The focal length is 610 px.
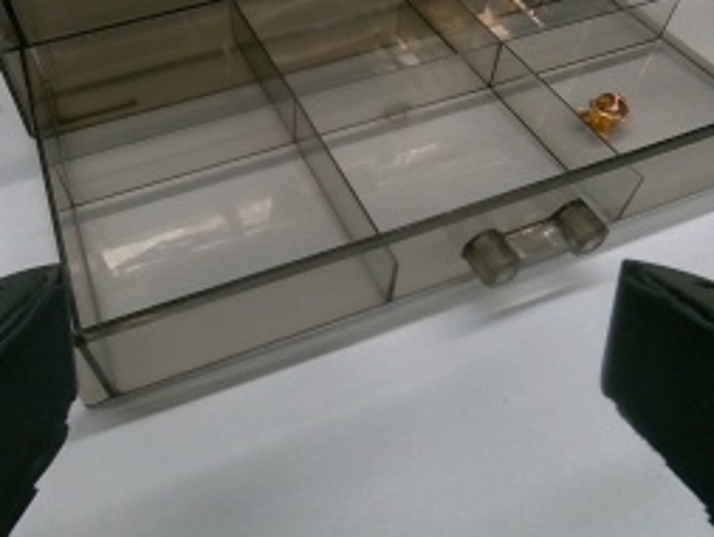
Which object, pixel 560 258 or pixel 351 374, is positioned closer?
pixel 351 374

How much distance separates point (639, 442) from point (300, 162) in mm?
117

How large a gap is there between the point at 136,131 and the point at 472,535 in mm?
156

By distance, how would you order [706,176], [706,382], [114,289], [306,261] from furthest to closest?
[706,176], [114,289], [306,261], [706,382]

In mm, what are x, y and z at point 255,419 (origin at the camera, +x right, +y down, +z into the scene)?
(-24, 35, 141)

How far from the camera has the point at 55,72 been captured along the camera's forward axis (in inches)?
6.92

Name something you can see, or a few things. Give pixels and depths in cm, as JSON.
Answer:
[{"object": "drawer", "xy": [238, 235], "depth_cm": 17.4}]

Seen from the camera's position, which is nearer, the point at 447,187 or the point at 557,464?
the point at 557,464

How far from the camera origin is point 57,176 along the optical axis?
0.586ft

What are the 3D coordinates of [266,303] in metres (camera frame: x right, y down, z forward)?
(-0.020, 0.008, 0.134)

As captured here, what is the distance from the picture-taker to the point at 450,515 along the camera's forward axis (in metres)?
0.132

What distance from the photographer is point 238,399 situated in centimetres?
14.4

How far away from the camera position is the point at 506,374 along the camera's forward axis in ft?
0.502

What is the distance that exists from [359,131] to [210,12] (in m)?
0.061

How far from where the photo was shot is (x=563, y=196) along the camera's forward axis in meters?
0.157

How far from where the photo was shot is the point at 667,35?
237 mm

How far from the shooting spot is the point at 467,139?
20.3cm

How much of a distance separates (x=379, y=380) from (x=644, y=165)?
0.280 ft
